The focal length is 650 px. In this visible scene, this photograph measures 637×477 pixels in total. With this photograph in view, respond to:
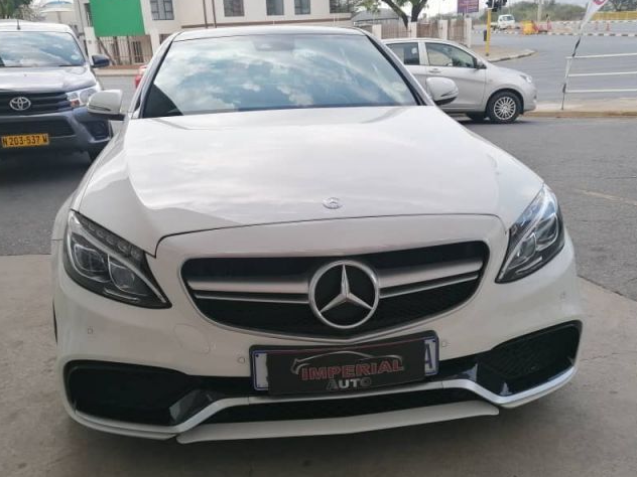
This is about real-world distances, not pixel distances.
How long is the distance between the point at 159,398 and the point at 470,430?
112cm

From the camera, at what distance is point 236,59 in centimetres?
351

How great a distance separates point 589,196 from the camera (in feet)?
18.4

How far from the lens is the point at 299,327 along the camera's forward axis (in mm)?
1936

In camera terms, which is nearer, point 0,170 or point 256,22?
point 0,170

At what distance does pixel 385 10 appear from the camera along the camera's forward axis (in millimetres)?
62778

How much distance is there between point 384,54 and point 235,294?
2.33 m

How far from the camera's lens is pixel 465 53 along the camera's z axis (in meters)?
11.2

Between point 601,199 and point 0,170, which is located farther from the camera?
point 0,170

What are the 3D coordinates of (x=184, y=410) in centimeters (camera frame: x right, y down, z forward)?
(-40, 52, 195)

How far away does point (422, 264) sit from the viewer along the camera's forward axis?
199 centimetres

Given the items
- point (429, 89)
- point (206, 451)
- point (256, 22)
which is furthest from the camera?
point (256, 22)

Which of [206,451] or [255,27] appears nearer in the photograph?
[206,451]

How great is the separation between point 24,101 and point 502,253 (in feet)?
19.0

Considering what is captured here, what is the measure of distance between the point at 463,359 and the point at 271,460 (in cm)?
75

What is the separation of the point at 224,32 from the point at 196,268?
2390 millimetres

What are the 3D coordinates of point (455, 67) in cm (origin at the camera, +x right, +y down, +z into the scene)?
(236, -296, 1125)

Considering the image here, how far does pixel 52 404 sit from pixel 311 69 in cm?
210

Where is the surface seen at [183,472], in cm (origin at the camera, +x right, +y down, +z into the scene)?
(-45, 79, 218)

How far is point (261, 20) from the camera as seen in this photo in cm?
3911

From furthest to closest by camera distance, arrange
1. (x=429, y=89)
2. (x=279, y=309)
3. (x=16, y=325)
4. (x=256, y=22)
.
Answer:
(x=256, y=22)
(x=429, y=89)
(x=16, y=325)
(x=279, y=309)

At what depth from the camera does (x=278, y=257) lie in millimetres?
1889

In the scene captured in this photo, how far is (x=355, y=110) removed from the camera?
3.18 metres
